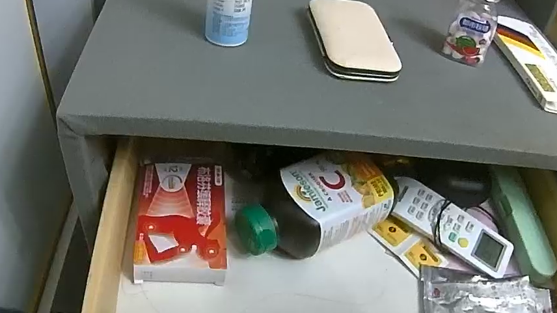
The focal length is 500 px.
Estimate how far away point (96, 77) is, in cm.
36.7
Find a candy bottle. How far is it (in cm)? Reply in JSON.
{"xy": [470, 23], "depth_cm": 36.9}
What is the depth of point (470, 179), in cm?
45.2
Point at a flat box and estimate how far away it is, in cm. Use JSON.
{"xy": [545, 66], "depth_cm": 40.2}
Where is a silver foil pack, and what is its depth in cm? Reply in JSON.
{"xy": [487, 303], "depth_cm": 38.6}
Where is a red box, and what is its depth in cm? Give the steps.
Position in the image: (181, 225)
Edges: (135, 221), (226, 224)
Size in pixels = √((226 − 135)² + (224 − 221)²) = 91 px
True size ≈ 7.5 cm
Distance from the camera = focal length × true size / size in pixels = 500 × 7.5 / 91 = 41.2 cm
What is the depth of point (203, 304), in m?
0.398
